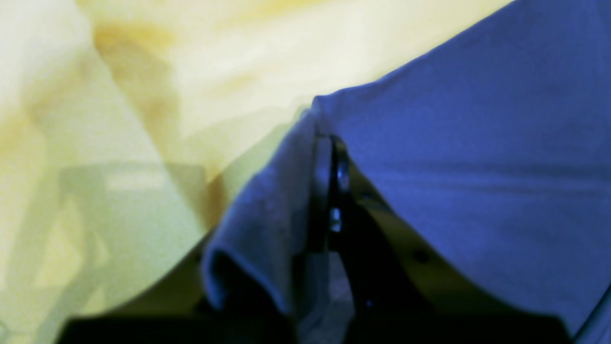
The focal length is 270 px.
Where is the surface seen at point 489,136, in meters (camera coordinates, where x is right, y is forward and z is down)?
(0.103, 0.148, -0.020)

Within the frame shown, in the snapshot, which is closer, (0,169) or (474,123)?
(0,169)

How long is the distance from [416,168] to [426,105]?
0.113 ft

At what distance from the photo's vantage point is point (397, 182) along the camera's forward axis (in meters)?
0.137

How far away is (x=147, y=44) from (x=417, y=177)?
142 millimetres

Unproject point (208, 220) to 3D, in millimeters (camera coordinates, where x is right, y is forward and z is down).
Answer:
(-45, 125, 23)

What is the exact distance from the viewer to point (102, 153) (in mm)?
116

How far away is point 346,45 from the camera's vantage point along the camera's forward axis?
0.466 ft

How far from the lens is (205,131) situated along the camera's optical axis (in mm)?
126

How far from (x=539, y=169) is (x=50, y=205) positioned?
245 millimetres

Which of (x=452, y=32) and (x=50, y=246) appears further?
(x=452, y=32)

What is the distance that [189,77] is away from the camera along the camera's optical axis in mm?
124

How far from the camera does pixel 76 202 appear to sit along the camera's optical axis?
11.3 cm

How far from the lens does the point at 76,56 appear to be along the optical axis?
11.4 cm

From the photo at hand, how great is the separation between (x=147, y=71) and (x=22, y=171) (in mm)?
63

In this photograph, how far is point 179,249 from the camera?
0.123m

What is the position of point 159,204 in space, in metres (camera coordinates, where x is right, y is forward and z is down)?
(-0.065, 0.121, 0.014)

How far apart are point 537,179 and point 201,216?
18.7cm

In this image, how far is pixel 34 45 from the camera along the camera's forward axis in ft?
0.352

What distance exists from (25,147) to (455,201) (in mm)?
199
